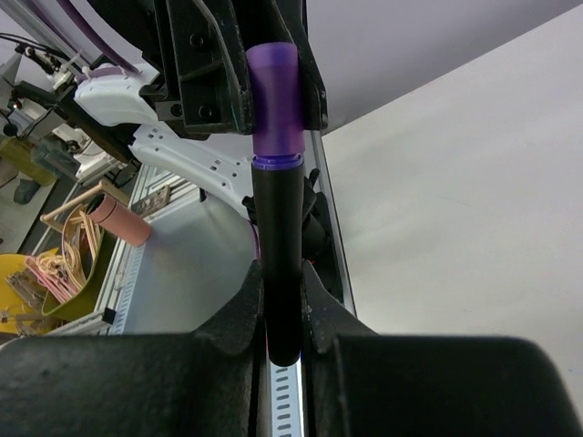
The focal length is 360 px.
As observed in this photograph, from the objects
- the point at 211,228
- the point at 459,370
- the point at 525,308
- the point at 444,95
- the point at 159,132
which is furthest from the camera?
the point at 211,228

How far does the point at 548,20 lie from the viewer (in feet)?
2.025

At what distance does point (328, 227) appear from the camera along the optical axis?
0.554 m

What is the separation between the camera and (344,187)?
0.598 meters

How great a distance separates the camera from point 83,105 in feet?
1.392

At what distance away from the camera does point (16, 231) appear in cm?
401.0

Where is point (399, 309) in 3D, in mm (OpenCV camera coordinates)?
(133, 110, 430)

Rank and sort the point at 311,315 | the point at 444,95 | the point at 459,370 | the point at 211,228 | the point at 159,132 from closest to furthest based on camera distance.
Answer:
the point at 459,370
the point at 311,315
the point at 159,132
the point at 444,95
the point at 211,228

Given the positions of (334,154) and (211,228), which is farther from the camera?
(211,228)

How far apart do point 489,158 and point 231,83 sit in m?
0.479

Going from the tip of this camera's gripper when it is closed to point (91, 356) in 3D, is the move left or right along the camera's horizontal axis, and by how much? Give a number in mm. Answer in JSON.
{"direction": "left", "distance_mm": 17}

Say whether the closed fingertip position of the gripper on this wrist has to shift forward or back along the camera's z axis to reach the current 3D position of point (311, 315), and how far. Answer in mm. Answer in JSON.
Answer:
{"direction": "back", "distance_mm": 60}

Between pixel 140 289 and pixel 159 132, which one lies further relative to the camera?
pixel 140 289

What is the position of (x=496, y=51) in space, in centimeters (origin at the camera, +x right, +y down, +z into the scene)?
(34.6, -28.1, 58.8)

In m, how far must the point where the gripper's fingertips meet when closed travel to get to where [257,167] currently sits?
0.057

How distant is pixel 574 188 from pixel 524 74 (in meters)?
0.226

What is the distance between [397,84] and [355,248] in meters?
0.379

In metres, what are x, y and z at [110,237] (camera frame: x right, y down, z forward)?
(-0.729, 0.072, 1.442)

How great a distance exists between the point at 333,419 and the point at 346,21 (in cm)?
68.2

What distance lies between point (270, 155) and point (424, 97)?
1.974 feet

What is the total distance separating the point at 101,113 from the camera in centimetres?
42.2

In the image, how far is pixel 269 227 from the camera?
111 millimetres

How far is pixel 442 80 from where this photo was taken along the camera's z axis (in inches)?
24.40

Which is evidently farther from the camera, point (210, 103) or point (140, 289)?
point (140, 289)

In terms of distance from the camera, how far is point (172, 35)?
146mm

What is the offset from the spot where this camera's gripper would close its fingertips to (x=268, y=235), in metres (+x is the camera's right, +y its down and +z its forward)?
(-0.005, -0.016, -0.037)

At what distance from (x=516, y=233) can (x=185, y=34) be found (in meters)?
0.412
